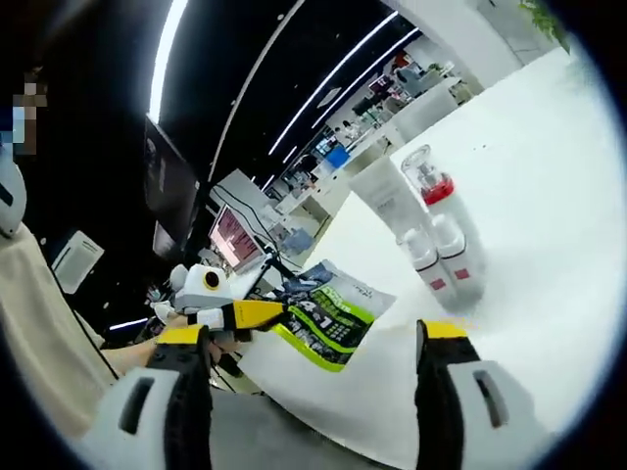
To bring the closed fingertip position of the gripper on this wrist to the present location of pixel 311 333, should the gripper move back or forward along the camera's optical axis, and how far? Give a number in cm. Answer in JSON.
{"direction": "forward", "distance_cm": 2.3}

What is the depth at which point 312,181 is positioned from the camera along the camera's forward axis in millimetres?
3660

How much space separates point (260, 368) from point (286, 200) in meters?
3.864

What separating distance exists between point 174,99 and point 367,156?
116.41 inches

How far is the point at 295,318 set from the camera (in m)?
0.158

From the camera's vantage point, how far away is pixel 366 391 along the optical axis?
7.71 inches

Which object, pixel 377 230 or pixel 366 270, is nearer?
pixel 366 270

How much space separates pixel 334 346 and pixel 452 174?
0.473 metres

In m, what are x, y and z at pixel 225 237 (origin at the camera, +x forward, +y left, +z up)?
(0.792, 0.351, -0.013)

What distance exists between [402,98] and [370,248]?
426.5cm

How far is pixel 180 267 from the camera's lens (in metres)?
0.247

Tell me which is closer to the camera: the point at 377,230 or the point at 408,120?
the point at 377,230

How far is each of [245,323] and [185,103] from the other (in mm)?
2931

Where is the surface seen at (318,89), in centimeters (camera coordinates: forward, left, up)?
(409.5, -17.2, 351.1)

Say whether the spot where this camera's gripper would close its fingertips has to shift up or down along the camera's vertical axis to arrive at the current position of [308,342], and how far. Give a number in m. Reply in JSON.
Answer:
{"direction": "down", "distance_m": 0.028}

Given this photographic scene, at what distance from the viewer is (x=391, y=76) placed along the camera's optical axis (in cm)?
341.1

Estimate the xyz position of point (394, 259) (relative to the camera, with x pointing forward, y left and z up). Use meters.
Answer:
(0.372, -0.159, -0.049)

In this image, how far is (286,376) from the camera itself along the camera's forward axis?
0.330 m

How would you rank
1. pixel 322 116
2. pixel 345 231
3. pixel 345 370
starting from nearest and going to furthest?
pixel 345 370 → pixel 345 231 → pixel 322 116

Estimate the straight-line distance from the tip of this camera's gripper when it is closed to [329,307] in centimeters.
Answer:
5.1

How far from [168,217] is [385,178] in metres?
0.925

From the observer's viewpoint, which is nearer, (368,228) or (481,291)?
(481,291)

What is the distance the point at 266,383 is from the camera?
35.1cm

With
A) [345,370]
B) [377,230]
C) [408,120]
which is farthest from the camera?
[408,120]

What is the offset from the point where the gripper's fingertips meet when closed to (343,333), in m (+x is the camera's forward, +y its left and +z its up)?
(0.027, -0.015, -0.026)

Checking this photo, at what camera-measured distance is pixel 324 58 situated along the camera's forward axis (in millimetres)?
3039

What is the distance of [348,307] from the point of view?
0.598 feet
